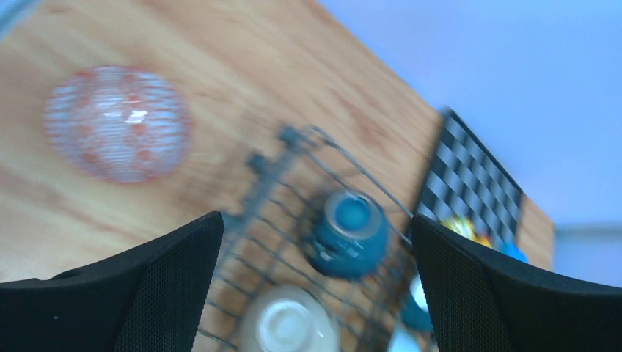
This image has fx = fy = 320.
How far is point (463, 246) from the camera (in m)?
0.101
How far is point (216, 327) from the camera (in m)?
0.364
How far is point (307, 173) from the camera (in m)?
0.468
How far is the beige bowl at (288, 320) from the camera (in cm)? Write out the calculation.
Actual span ≈ 9.9 cm
Edges: (243, 318), (334, 318)
Span in pixels = 334 − 243 = 91 px
Distance = focal length × actual span ÷ span in pixels = 320 × 9.9 ÷ 91 = 34.8 cm
